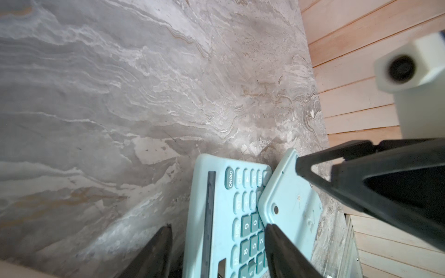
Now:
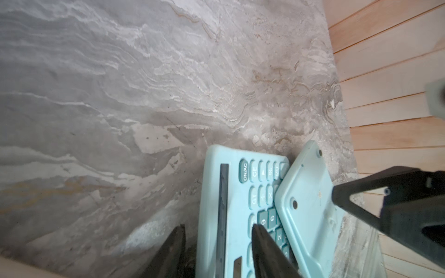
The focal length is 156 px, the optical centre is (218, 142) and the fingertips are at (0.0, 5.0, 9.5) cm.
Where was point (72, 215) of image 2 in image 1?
[78, 224]
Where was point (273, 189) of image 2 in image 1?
[256, 196]
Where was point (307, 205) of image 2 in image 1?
[287, 209]
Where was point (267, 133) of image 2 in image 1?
[254, 142]
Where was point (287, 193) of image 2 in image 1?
[269, 199]
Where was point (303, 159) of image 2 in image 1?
[283, 166]
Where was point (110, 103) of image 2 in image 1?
[114, 119]
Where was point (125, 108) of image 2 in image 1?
[127, 123]
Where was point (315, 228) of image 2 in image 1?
[294, 229]
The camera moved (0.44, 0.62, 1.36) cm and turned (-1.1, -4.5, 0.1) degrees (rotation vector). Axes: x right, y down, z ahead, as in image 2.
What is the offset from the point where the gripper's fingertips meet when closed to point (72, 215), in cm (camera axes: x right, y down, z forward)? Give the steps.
Match in image 1: (78, 224)
Lens distortion: small
Corrected for the turn = (78, 224) rotated by (1.1, 4.5, -0.1) degrees = (100, 215)
Shift in x = 100 - 72 = 28 px
Pixels from centre = 100 - 218 = -118 px
Depth = (focal length * move right - pixels from centre * move ahead) / shift = (156 * 0.44 - (-118) * 1.36) / 28 = (68.64 - (-160.48)) / 28 = 229.12 / 28 = 8.2 cm
Right of the camera: about -7.7 cm
Down from the camera: about 3.6 cm
From the fingertips = (right, down, depth) - fingertips = (-7.7, 3.6, 8.2) - (0.0, 5.0, 9.5) = (-7.7, -1.4, -1.3) cm
Between the fingers? no
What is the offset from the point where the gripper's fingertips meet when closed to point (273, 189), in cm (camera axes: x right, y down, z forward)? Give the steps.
Match in image 1: (256, 196)
Lens distortion: small
Corrected for the turn = (256, 196) rotated by (1.1, 4.5, -0.1) degrees = (269, 194)
Shift in y = 194 - 189 = 5 px, too small to triangulate
Depth by eye: about 14.4 cm
Right of the camera: about 5.1 cm
Down from the camera: about 4.1 cm
From the fingertips = (right, down, depth) - fingertips = (5.1, 4.1, 14.4) - (0.0, 5.0, 9.5) = (5.1, -0.9, 4.9) cm
Between the fingers? no
